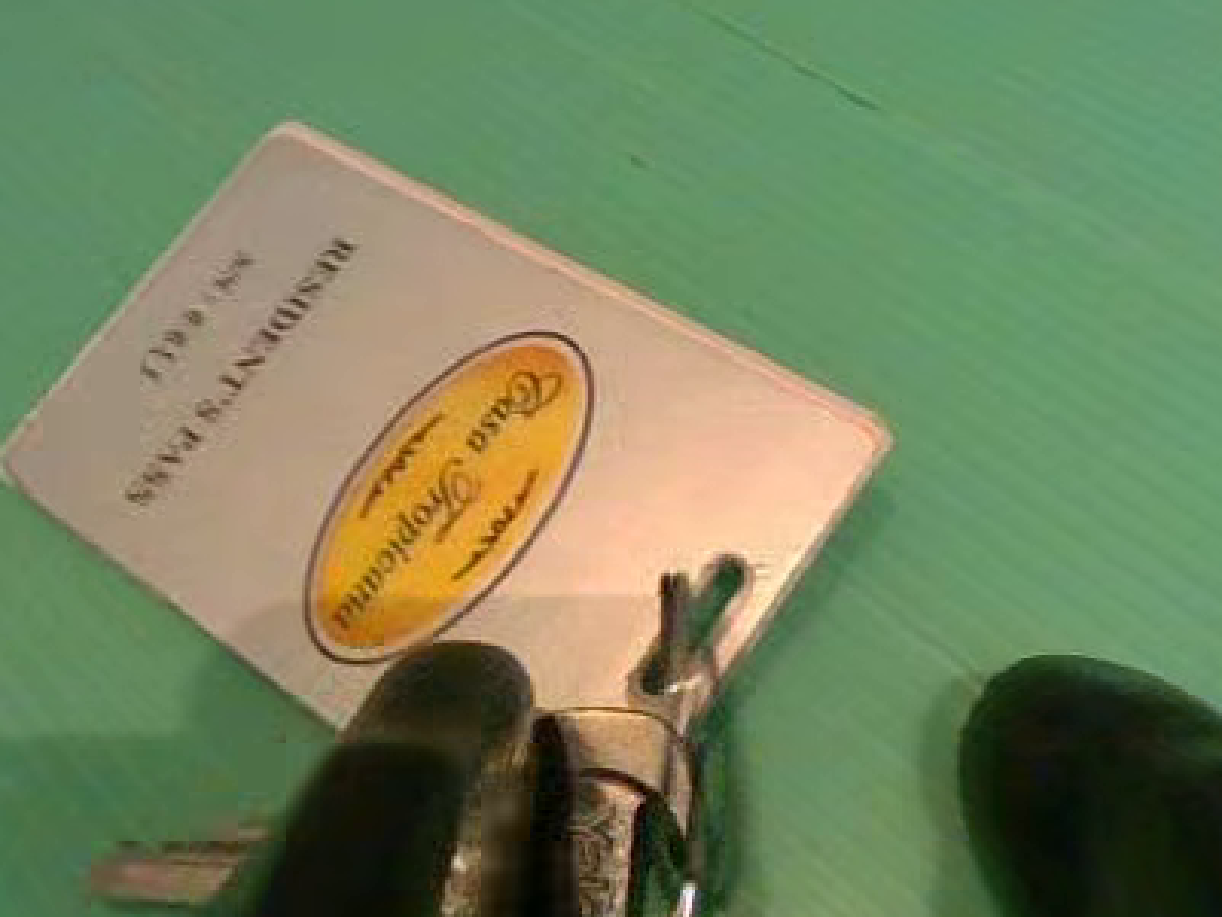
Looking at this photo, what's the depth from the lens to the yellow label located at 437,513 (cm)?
12.6 cm.
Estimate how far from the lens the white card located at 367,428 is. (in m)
0.132 m.
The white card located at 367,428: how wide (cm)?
5.5 cm.
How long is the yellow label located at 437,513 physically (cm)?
3.9 cm.
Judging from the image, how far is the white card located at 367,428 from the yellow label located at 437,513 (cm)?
1.5 cm.
